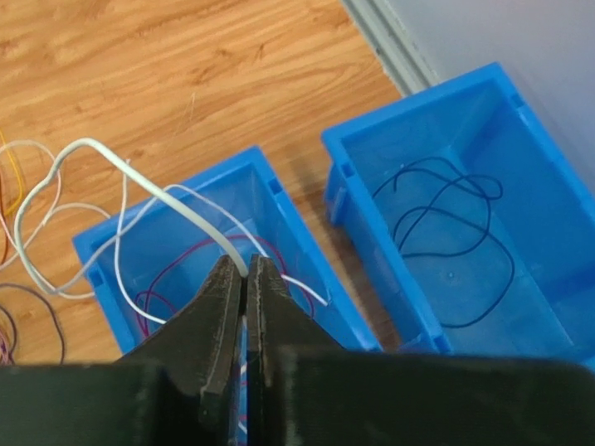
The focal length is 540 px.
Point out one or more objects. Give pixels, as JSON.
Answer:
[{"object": "dark cable", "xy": [455, 225]}, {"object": "white cable", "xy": [109, 152]}]

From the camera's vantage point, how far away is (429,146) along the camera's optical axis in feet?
1.62

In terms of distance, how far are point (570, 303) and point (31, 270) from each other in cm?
45.8

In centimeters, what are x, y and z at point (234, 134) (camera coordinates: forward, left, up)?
(52.2, 6.3, 8.7)

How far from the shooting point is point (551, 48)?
1.430ft

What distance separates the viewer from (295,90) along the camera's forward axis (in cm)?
54.1

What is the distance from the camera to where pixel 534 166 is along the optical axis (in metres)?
0.42

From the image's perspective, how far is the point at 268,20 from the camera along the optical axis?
1.866 feet

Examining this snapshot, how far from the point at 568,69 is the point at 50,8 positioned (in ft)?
1.69

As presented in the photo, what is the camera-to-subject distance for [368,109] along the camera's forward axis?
538mm

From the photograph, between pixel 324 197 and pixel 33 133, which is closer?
pixel 324 197

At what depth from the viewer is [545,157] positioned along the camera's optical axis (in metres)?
0.41

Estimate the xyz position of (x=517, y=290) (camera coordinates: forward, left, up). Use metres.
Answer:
(0.482, -0.187, -0.058)

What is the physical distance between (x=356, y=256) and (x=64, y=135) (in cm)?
31.0

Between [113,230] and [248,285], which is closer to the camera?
[248,285]

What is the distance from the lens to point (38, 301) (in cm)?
46.0

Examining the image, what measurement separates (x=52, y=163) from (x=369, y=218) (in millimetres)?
320

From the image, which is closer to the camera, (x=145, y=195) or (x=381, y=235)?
(x=381, y=235)
